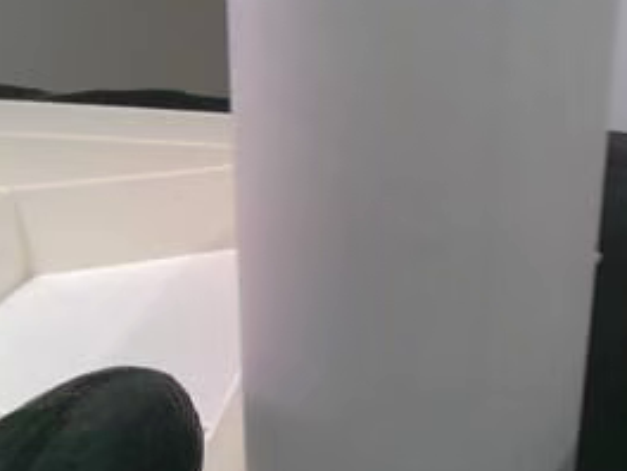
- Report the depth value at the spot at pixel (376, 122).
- Looks like 77 mm.
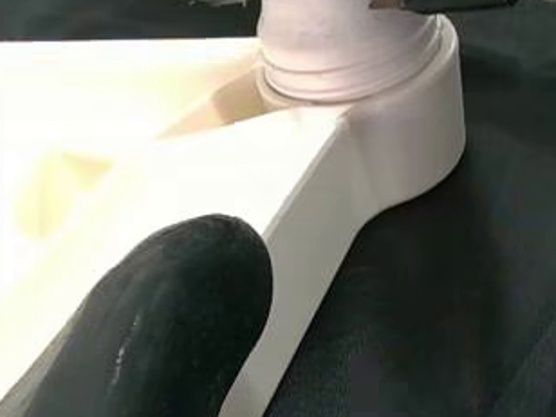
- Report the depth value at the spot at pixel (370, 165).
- Looks like 203 mm.
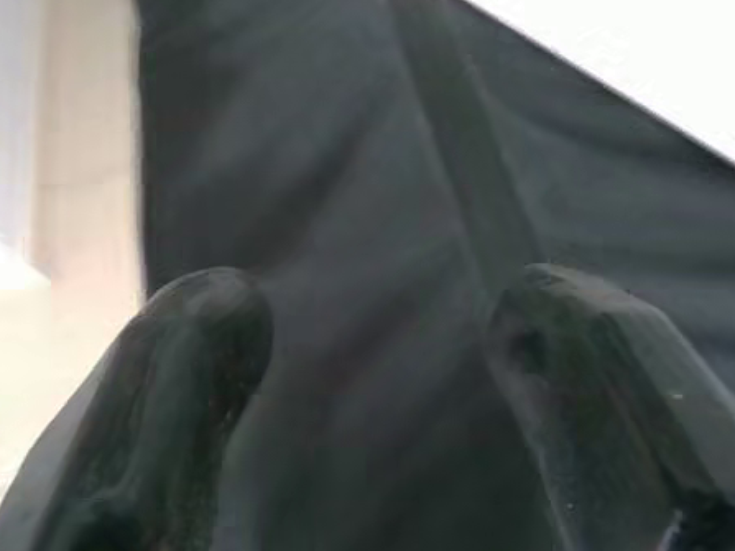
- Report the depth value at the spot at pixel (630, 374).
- Looks like 71 mm.
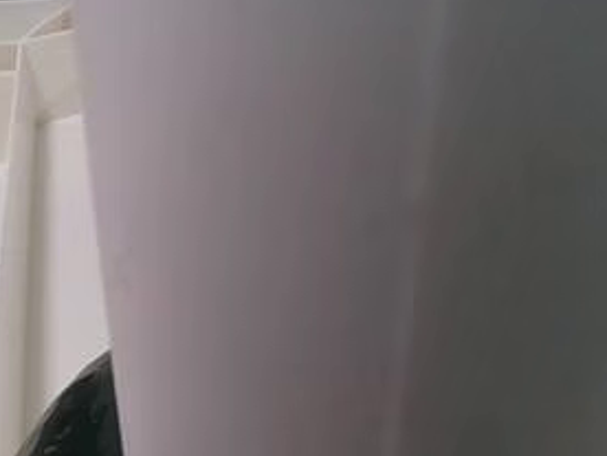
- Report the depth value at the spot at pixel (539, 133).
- Looks like 46 mm.
